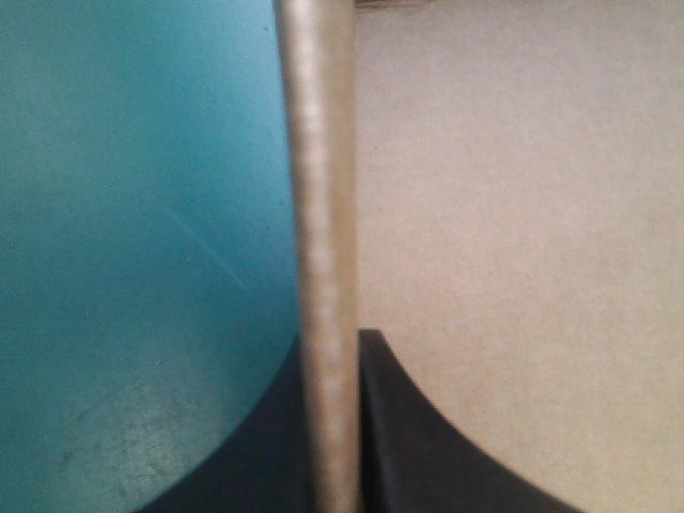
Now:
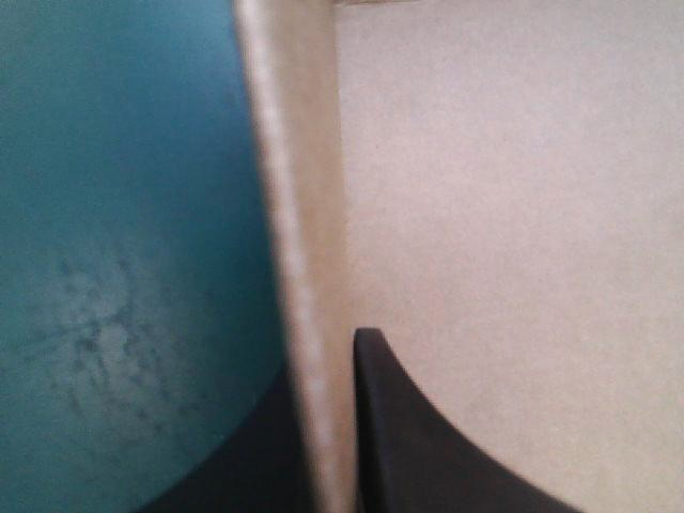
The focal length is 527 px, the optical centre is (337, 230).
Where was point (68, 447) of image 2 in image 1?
[229, 393]
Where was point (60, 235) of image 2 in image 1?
[234, 267]
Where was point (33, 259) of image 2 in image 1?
[220, 280]
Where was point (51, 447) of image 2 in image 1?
[219, 393]
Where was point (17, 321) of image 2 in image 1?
[208, 315]
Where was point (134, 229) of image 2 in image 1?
[273, 262]
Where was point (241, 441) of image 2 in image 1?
on the gripper
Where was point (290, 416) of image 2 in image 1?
on the gripper
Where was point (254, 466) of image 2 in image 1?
on the gripper
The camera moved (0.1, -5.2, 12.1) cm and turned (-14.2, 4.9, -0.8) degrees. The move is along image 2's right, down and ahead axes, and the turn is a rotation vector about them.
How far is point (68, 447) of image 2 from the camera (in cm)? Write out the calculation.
Match in image 1: (229, 393)
Lens distortion: small
Corrected for the turn = (229, 393) rotated by (14.2, -4.9, 0.8) degrees = (185, 258)
Disparity in y = 258 − 447 = -189 px
Pixels from centre = 258 − 230 = 28 px
Depth = (focal length × move down − pixels from centre × move ahead) ÷ disparity = (527 × (-5.2) − 28 × 12.1) ÷ (-189) = (-2740.4 − 338.8) ÷ (-189) = -3079.2 ÷ (-189) = 16.3 cm
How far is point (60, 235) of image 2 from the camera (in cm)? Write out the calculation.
Match in image 1: (234, 267)
Lens distortion: small
Corrected for the turn = (234, 267) rotated by (14.2, -4.9, 0.8) degrees = (185, 133)
Disparity in x = 185 − 60 = 125 px
Pixels from centre = 185 − 337 = -152 px
Depth = (focal length × move right − pixels from centre × move ahead) ÷ disparity = (527 × 0.1 − (-152) × 12.1) ÷ 125 = (52.7 − (-1839.2)) ÷ 125 = 1891.9 ÷ 125 = 15.1 cm
